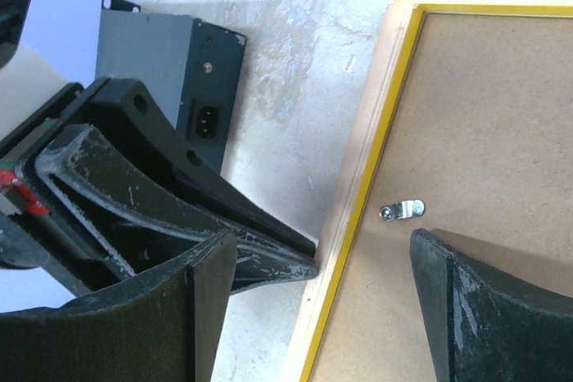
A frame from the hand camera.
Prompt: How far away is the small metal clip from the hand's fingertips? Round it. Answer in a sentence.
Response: From the end effector fingertips to the small metal clip it is 4 cm.

